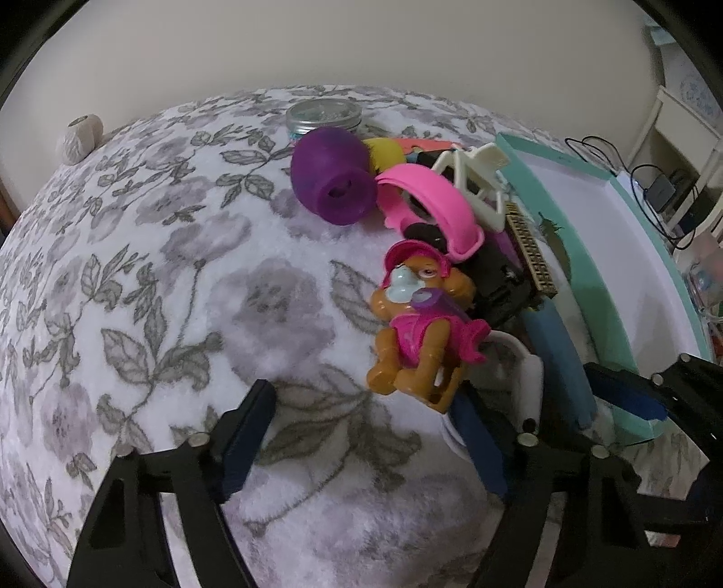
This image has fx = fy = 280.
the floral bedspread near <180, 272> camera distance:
15 centimeters.
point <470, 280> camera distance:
12 centimeters.
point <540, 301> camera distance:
11 centimeters.
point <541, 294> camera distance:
13 centimeters.
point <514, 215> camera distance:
16 centimeters.
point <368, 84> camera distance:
33 centimeters.
